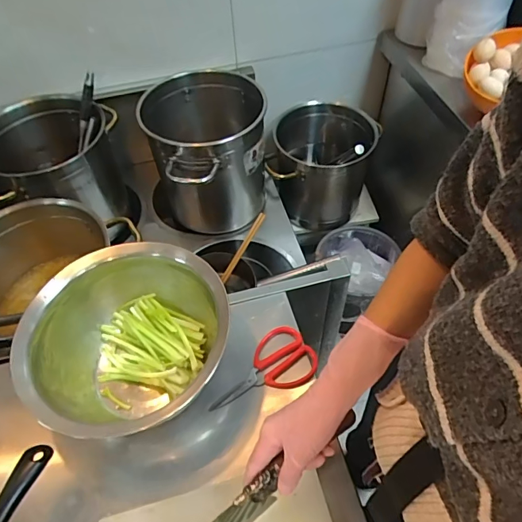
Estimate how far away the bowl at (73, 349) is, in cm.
58.7
